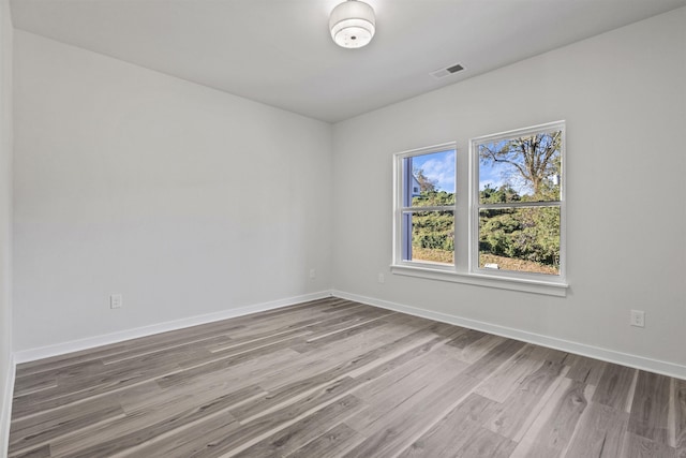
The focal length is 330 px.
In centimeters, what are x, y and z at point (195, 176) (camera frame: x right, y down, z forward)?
(-161, -57, 364)

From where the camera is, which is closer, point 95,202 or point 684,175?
point 684,175

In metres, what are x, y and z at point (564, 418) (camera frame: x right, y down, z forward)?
(1.28, 1.10, 1.93)

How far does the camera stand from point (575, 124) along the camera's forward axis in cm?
287

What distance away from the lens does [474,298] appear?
11.6 ft

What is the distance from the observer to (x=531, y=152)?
324cm

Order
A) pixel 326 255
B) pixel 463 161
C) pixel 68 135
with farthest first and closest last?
pixel 326 255, pixel 463 161, pixel 68 135

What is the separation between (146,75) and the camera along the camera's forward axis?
10.8ft

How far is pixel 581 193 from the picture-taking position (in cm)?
284

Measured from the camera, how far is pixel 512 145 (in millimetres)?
3355

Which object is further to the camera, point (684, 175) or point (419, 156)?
point (419, 156)

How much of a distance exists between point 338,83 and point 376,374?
293cm

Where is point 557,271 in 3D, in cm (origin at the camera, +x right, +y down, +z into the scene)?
(195, 39, 303)

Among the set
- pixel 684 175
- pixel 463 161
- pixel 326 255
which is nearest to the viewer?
pixel 684 175

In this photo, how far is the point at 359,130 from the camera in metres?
4.74

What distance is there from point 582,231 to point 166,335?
396 cm

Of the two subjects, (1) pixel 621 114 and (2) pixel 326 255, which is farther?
(2) pixel 326 255

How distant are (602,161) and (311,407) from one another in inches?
115

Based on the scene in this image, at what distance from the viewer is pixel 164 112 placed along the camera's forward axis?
3.42 metres

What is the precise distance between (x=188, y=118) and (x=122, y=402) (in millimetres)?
2740

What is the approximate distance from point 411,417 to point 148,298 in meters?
2.74

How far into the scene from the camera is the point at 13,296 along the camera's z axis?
2.64 meters

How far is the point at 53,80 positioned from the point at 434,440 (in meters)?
3.89
